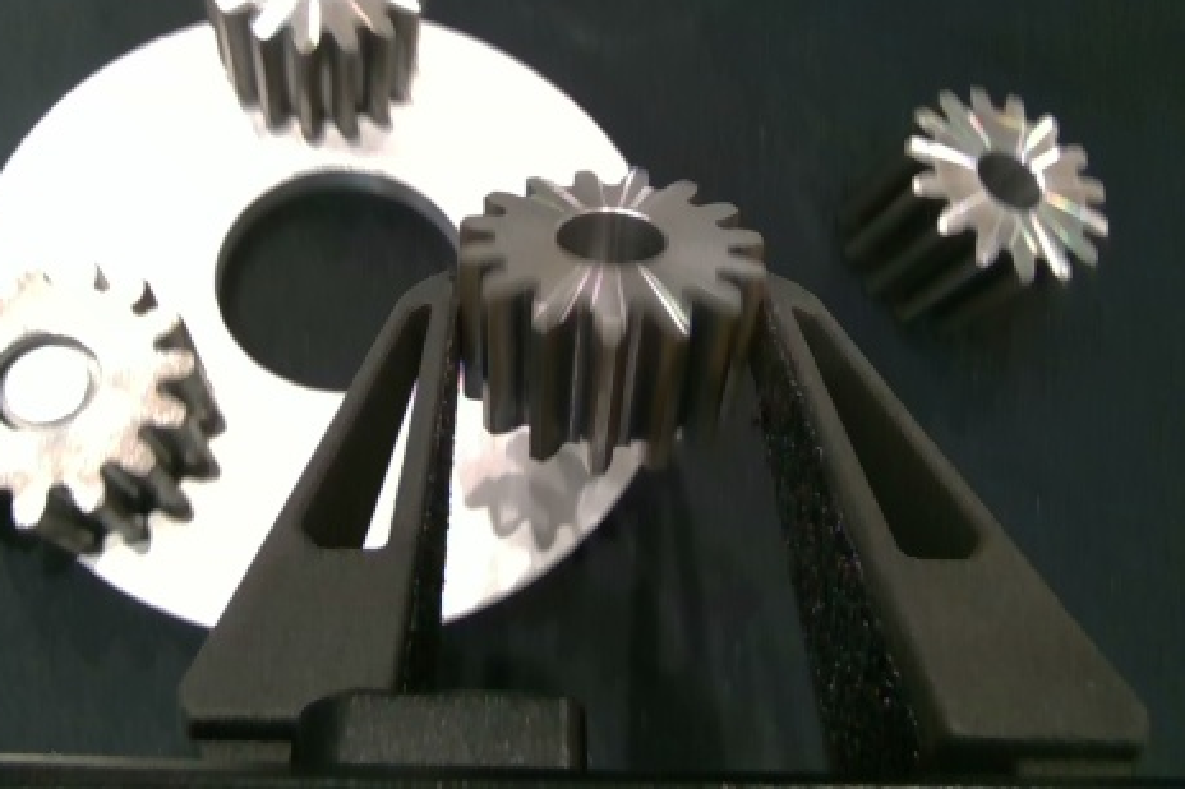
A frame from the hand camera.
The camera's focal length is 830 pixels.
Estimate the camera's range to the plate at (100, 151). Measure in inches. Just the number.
6
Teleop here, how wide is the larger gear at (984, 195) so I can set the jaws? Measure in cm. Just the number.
5
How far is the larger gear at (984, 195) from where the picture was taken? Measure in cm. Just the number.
18
